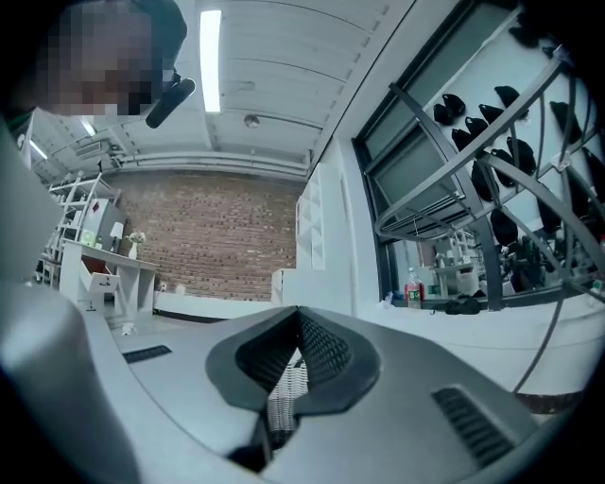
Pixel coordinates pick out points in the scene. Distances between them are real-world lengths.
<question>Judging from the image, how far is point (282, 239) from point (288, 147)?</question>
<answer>1.68m</answer>
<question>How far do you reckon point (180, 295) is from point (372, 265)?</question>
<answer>2.54m</answer>
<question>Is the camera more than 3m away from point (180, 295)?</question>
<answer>nope</answer>
